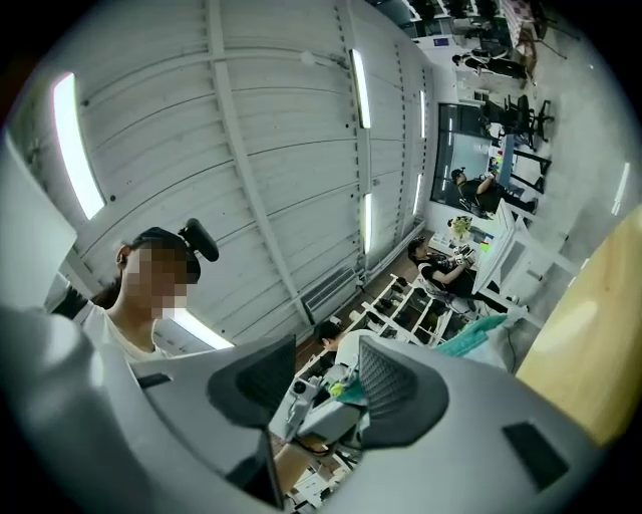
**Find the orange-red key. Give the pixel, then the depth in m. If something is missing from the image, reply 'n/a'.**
n/a

**Give a pixel on a white ribbed ceiling, and its distance along the optical axis in m. If something is missing from the image, reply 'n/a'.**
(251,132), 1.24 metres

